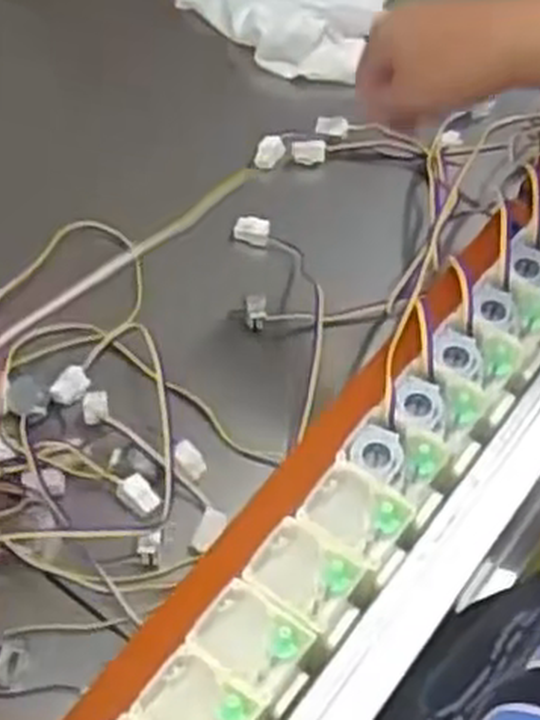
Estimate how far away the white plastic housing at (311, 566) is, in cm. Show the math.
Edges: (262, 544), (346, 601)
Physical size: about 4.5 cm
Size in the image = sqrt((346 - 262)^2 + (601 - 544)^2) = 102 px
Focal length: about 1000 px
Distance = focal length * physical size / size in the image = 1000 * 4.5 / 102 = 44.1 cm
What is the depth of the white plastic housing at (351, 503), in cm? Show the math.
Edges: (317, 485), (397, 538)
Physical size: about 4.4 cm
Size in the image = sqrt((397 - 317)^2 + (538 - 485)^2) = 96 px
Distance = focal length * physical size / size in the image = 1000 * 4.4 / 96 = 45.8 cm
